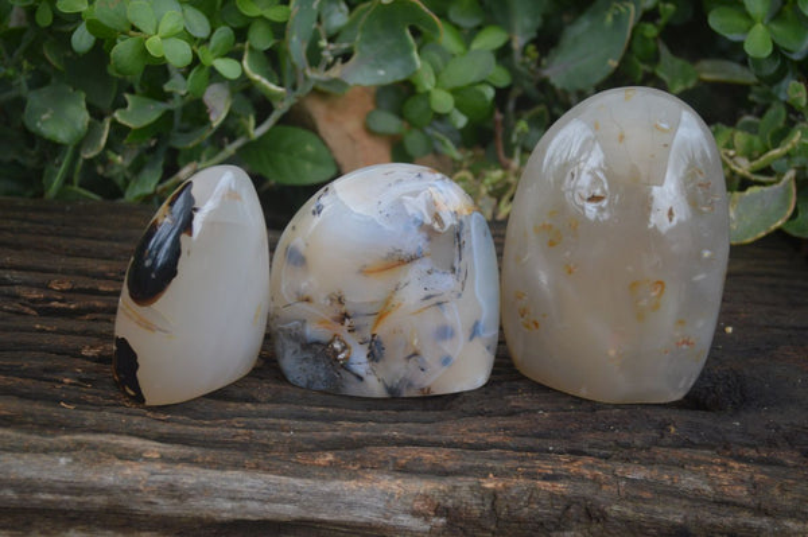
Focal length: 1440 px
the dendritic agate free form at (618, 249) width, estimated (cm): 7
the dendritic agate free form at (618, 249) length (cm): 10
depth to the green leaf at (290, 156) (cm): 61
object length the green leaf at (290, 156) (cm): 4
